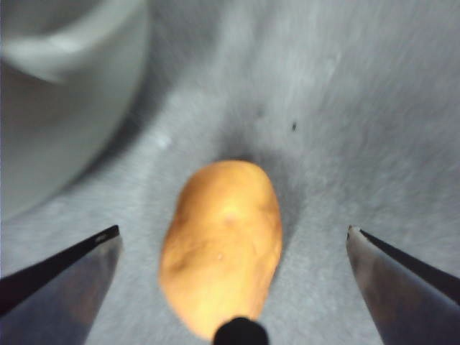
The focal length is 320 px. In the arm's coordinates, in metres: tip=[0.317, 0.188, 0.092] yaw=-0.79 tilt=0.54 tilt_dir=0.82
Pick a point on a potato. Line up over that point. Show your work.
Potato: at (223, 241)
Spot straight below the gripper: (235, 233)
Offset right in the picture ~ -0.006 m
Offset up in the picture ~ -0.003 m
Picture right, in the arm's axes = (cos(yaw), sin(yaw)) = (cos(-0.79), sin(-0.79)) = (0.704, -0.710)
Picture up, in the arm's axes = (-sin(yaw), cos(yaw)) = (0.710, 0.704)
Move = offset right * picture right + offset up * picture up = -0.006 * (0.704, -0.710) + (-0.003) * (0.710, 0.704) = (-0.006, 0.002) m
Goal = tip + move = (0.317, 0.188) + (-0.006, 0.002) = (0.311, 0.190) m
Distance to move = sqrt((-0.006)**2 + 0.002**2) = 0.006 m
Already lined up (within 0.02 m)? 0.006 < 0.02, so yes
